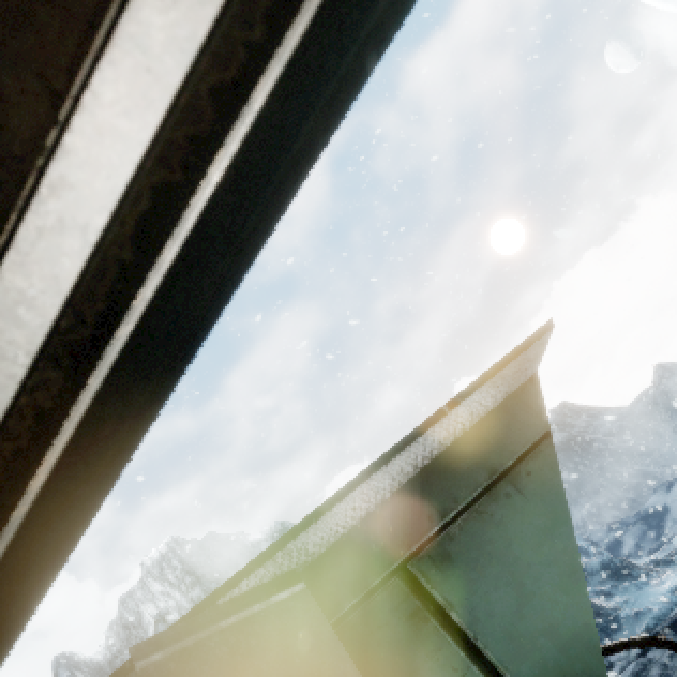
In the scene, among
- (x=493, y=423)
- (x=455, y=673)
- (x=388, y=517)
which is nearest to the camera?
(x=455, y=673)

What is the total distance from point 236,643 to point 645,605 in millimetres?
27544

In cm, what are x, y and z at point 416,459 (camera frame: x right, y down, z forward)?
(15, 24, 130)

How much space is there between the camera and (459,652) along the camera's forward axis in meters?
1.15

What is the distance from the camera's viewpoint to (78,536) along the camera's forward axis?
0.73m

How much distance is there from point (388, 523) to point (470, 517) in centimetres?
16

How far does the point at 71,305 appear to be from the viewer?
582mm

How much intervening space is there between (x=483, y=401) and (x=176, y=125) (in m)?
0.95

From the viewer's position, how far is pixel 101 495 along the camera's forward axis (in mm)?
716

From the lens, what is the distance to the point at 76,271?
0.57 metres

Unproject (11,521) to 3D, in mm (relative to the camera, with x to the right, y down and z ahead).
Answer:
(-295, 173, 647)

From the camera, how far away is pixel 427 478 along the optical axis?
1.35 metres

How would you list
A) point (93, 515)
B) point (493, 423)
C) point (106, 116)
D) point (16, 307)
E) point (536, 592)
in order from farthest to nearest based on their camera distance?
point (493, 423)
point (536, 592)
point (93, 515)
point (16, 307)
point (106, 116)

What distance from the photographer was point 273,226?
25.2 inches

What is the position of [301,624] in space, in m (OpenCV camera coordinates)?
(-0.06, 0.45, 1.03)

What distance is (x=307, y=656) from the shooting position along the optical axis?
100 centimetres

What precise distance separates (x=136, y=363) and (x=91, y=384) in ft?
0.14

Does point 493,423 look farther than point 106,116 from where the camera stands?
Yes

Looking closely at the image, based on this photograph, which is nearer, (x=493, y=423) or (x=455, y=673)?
(x=455, y=673)

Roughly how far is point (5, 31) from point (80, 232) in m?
0.13

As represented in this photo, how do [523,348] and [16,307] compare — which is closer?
[16,307]

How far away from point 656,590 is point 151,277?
1143 inches

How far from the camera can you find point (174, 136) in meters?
0.55
